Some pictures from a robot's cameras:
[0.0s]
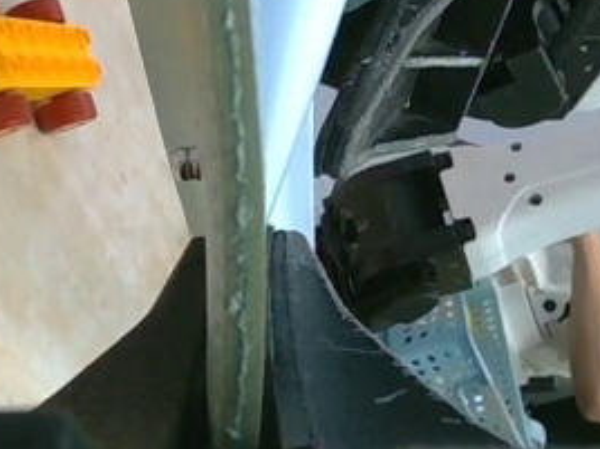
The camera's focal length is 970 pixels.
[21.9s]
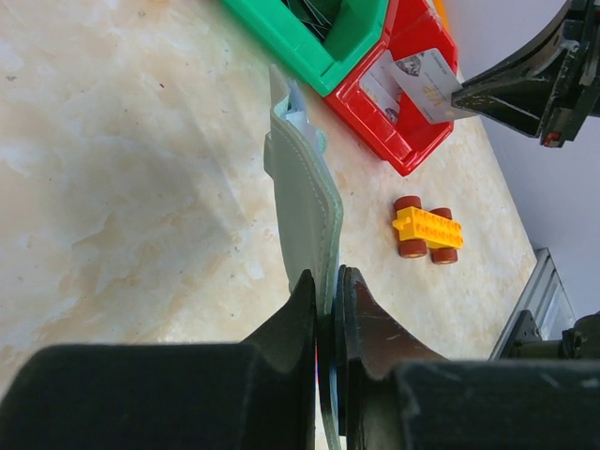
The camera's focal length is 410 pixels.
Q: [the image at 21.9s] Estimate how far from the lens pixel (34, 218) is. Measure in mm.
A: Approx. 213 mm.
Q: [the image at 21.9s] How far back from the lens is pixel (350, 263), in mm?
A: Approx. 362 mm.
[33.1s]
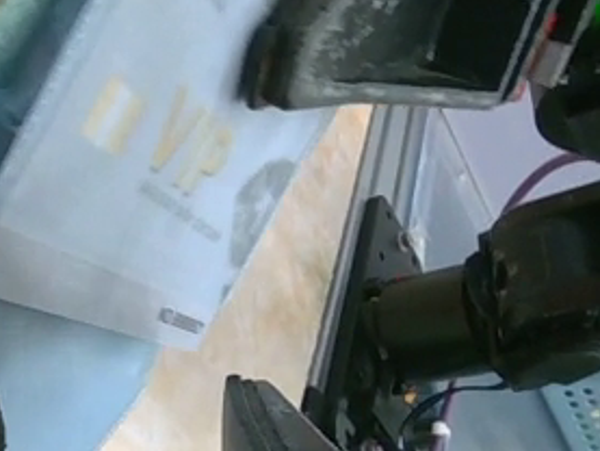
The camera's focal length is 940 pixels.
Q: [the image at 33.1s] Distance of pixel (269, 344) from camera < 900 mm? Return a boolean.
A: True
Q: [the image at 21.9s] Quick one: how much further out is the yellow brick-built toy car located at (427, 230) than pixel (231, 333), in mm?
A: Approx. 140 mm.
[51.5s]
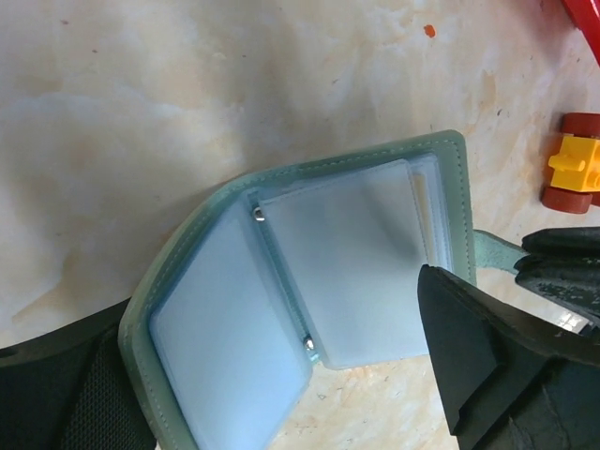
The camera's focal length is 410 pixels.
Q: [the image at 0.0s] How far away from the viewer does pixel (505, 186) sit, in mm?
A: Approx. 549 mm.
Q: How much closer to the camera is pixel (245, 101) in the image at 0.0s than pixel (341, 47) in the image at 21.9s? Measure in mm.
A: 258 mm.
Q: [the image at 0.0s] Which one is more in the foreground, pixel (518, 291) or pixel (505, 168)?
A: Pixel (505, 168).
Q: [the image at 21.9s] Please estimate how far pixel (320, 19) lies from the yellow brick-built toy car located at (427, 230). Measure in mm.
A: Approx. 238 mm.
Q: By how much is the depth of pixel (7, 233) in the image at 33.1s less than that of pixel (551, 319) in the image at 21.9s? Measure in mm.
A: 544 mm.
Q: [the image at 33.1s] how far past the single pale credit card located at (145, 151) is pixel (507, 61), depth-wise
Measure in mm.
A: Approx. 74 mm.
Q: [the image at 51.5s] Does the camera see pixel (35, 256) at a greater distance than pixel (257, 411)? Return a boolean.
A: False
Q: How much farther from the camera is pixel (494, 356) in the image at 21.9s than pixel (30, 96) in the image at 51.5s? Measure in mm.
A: 383 mm.
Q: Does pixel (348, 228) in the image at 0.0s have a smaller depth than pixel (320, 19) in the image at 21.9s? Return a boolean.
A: False
